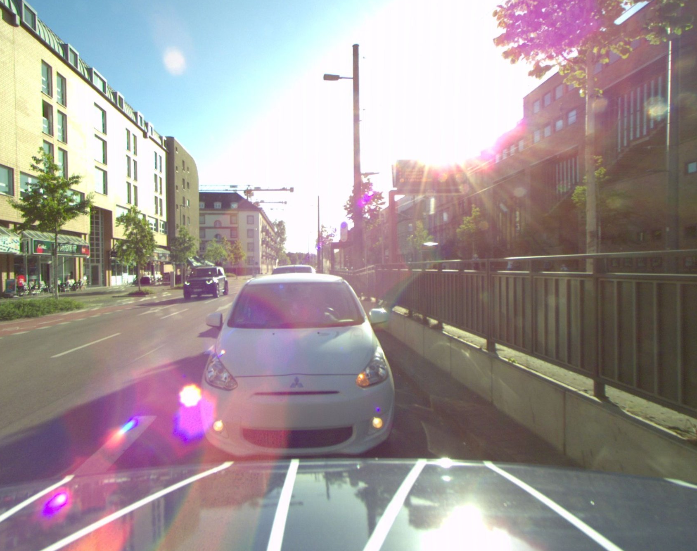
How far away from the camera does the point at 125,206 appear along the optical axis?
114ft

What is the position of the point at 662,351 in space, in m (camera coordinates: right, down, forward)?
(1.67, 0.41, 2.32)

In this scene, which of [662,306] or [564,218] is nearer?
[662,306]

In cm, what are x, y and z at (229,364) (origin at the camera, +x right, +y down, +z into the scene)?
(-102, 75, 306)

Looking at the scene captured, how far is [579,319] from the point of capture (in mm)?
2922

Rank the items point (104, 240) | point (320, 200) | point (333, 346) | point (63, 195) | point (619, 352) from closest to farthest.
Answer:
point (619, 352), point (333, 346), point (63, 195), point (104, 240), point (320, 200)

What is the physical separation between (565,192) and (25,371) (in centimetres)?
4797

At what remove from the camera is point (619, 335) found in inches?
102

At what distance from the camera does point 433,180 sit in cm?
890

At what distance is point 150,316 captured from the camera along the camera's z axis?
1346 centimetres

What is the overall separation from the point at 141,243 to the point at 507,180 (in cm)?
4710

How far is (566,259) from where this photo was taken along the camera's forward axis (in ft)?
137

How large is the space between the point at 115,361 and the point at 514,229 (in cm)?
5356

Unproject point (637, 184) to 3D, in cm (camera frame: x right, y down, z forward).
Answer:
(2238, -727, 3339)

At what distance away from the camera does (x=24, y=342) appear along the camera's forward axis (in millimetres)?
8724

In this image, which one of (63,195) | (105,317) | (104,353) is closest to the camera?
(104,353)

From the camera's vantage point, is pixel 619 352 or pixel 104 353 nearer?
pixel 619 352

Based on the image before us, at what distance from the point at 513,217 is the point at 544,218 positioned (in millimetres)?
8785

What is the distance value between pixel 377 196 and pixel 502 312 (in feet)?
47.5

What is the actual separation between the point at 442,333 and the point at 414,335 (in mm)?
968

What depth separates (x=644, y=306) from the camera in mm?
2442

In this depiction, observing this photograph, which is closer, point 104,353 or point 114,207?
point 104,353

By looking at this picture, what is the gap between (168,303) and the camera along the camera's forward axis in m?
19.6
